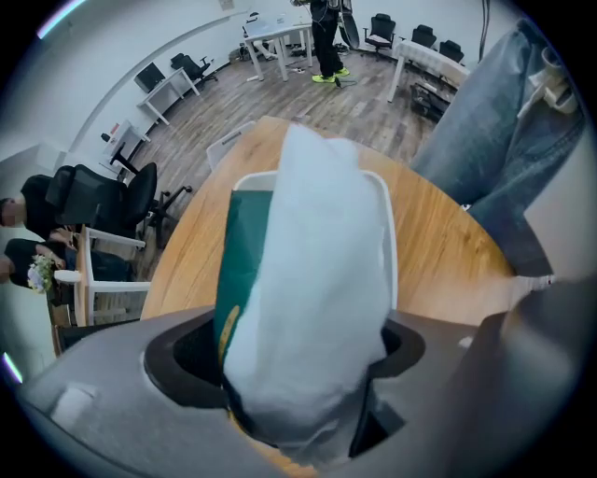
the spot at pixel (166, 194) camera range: 48.2 in
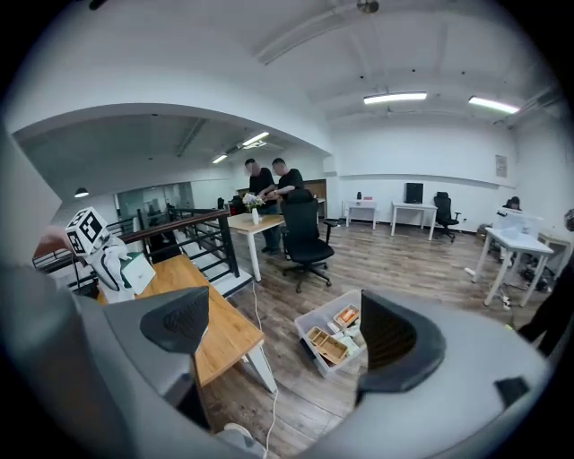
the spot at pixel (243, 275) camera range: 71.3 in
